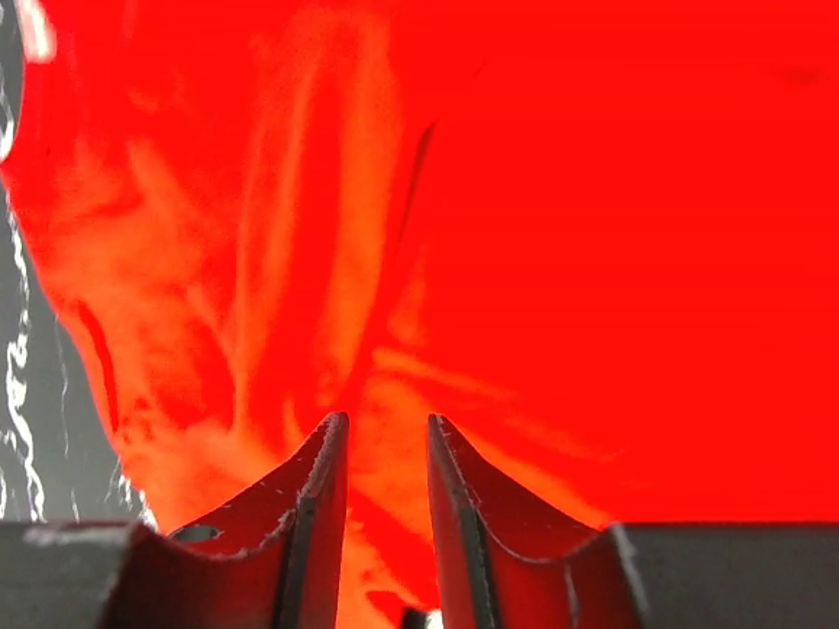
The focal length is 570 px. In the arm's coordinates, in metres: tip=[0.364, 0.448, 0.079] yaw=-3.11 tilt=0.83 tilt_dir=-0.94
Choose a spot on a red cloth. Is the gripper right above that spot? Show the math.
Red cloth: pixel (604, 281)
Where the gripper would land: (477, 379)
Gap right in the image ~ 0.040 m
Gap up in the image ~ 0.036 m
Image right, in the arm's axes = (cos(yaw), sin(yaw)) = (cos(-3.11), sin(-3.11)) = (-1.000, -0.032)
Image up, in the arm's axes = (-sin(yaw), cos(yaw)) = (0.032, -1.000)
Move = gap right * image right + gap up * image up = 0.040 * (-1.000, -0.032) + 0.036 * (0.032, -1.000) = (-0.039, -0.037) m
New position = tip + move = (0.364, 0.448) + (-0.039, -0.037) = (0.325, 0.411) m
Distance to move = sqrt((-0.039)**2 + (-0.037)**2) = 0.054 m
Lined up (within 0.02 m)? 0.054 >= 0.02, so no
